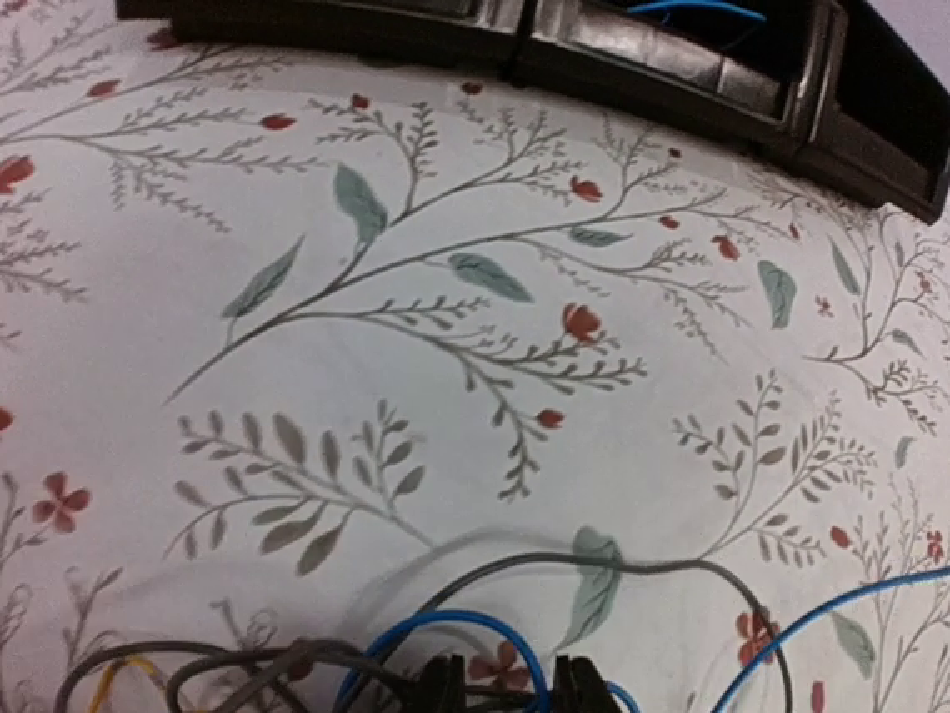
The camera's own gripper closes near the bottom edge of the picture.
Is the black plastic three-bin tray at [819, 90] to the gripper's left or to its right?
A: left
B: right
B
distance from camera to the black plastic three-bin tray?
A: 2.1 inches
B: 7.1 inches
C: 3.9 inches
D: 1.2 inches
B
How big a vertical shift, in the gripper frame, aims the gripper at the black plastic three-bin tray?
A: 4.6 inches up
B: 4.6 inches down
A
